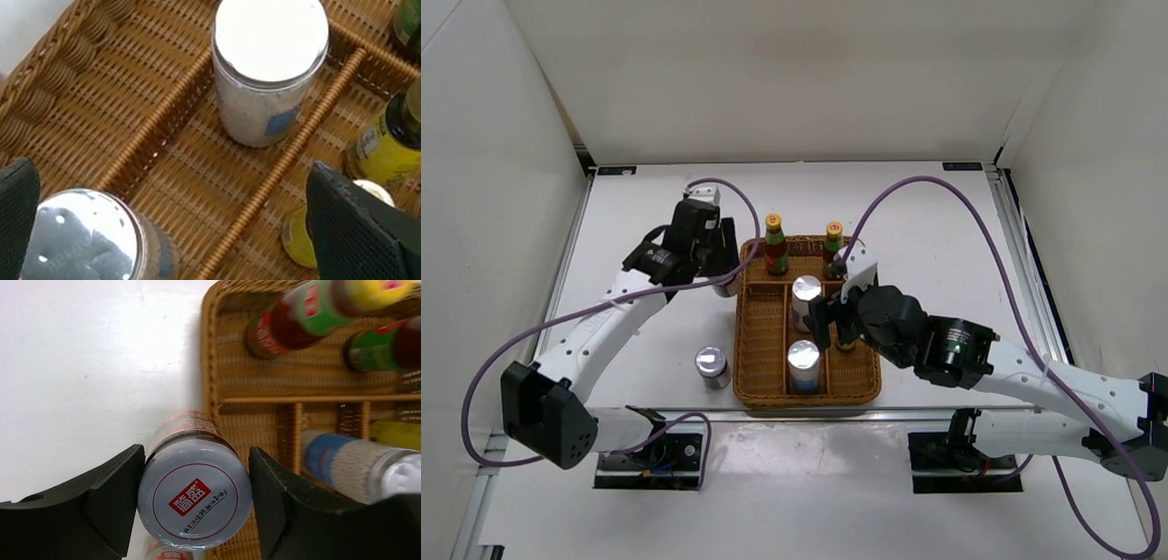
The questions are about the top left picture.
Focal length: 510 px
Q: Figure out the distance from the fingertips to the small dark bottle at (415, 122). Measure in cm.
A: The gap is 16.9 centimetres.
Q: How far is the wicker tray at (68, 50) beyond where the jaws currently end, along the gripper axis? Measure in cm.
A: About 19.7 centimetres, forward only.
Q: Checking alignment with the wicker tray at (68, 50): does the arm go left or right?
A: Hmm, left.
